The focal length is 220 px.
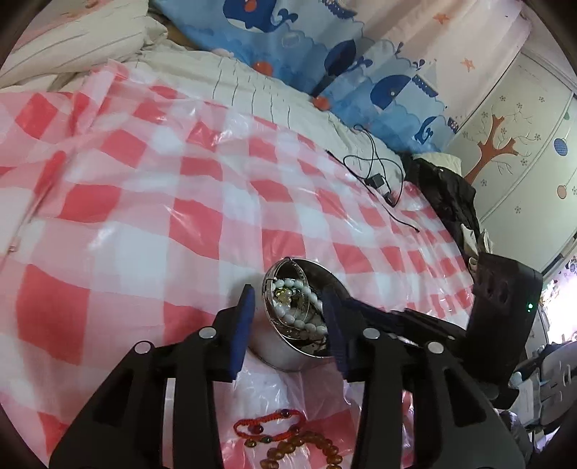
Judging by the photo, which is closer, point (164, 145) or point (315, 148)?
point (164, 145)

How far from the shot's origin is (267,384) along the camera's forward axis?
0.147 metres

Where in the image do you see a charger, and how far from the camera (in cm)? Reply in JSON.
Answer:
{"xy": [375, 180], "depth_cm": 65.9}

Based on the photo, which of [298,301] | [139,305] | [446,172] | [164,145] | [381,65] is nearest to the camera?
[139,305]

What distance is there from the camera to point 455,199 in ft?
2.178

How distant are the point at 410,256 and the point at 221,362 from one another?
0.446 m

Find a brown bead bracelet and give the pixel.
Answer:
(306,447)

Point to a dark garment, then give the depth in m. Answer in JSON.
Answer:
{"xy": [451, 202], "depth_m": 0.659}

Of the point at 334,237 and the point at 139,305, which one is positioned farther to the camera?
the point at 334,237

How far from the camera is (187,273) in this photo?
16.3 centimetres

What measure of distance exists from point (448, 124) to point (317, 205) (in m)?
1.282

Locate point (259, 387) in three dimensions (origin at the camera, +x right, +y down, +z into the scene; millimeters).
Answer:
(-21, 116, 140)

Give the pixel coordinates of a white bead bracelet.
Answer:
(306, 326)

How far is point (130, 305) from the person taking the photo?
11.1 centimetres

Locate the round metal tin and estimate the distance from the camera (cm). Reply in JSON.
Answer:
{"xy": [274, 355], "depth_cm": 15.6}

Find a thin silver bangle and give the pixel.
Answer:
(306, 278)

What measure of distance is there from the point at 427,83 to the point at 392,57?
1.089ft

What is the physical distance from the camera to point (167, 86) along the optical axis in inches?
12.05

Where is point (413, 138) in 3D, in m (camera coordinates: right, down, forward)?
(0.656, -0.503, 0.944)

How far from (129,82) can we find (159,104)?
82 mm

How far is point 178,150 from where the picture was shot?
0.903 ft

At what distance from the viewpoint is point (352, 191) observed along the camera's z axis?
45.9 centimetres

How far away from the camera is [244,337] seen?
88 millimetres
